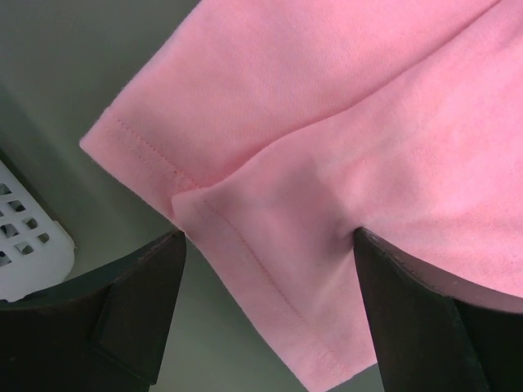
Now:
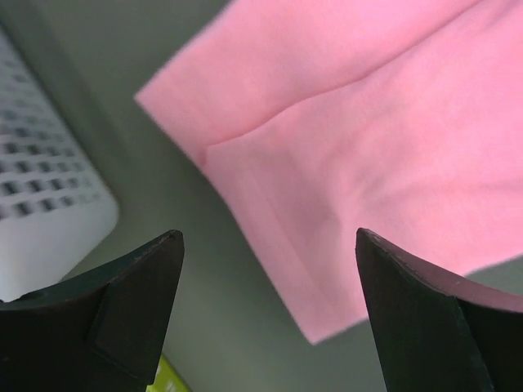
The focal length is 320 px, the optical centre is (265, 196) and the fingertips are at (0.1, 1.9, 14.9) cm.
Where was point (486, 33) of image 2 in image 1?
[499, 49]
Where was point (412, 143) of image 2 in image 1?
[411, 179]
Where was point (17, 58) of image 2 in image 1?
out of view
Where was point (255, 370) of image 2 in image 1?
out of view
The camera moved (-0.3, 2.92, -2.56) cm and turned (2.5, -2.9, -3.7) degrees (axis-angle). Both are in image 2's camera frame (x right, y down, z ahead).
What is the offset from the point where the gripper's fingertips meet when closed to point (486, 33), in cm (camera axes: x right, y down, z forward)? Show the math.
Same point in image 1: (499, 49)
Lens distortion: small
Without the rotation = (499, 49) rotated by (-2.5, 2.9, 3.7) degrees = (529, 76)
Shift in x = 529 - 486 = 43 px
Pixels from centre = 529 - 265 = 264 px
Depth = (focal length * move right - pixels from centre * move ahead) / shift = (320 * (-0.3) - 264 * (-2.56)) / 43 = (-96 - (-675.84)) / 43 = 579.84 / 43 = 13.5 cm
Right of the camera = (x - centre x) * depth / focal length = (486 - 265) * 13.5 / 320 = 9.3 cm
Down from the camera = (y - centre y) * depth / focal length = (33 - 196) * 13.5 / 320 = -6.9 cm
Offset = (right, down, depth) - fingertips = (9.3, -6.9, 13.5) - (0.1, 1.9, 14.9) = (9.2, -8.8, -1.4) cm
If I closed now, would that point be between the fingertips? no
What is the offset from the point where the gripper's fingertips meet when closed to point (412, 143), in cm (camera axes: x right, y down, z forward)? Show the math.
Same point in image 1: (411, 179)
Lens distortion: small
Without the rotation = (411, 179) rotated by (-2.5, 2.9, 3.7) degrees = (431, 203)
Shift in y = 203 - 143 = 60 px
Pixels from centre = 203 - 196 = 7 px
Depth = (focal length * move down - pixels from centre * move ahead) / shift = (320 * 2.92 - 7 * (-2.56)) / 60 = (934.4 - (-17.92)) / 60 = 952.32 / 60 = 15.9 cm
Right of the camera = (x - centre x) * depth / focal length = (412 - 265) * 15.9 / 320 = 7.3 cm
Down from the camera = (y - centre y) * depth / focal length = (143 - 196) * 15.9 / 320 = -2.6 cm
Offset = (right, down, depth) - fingertips = (7.3, -2.6, 15.9) - (0.1, 1.9, 14.9) = (7.2, -4.5, 1.0) cm
If I closed now, would that point be between the fingertips? no
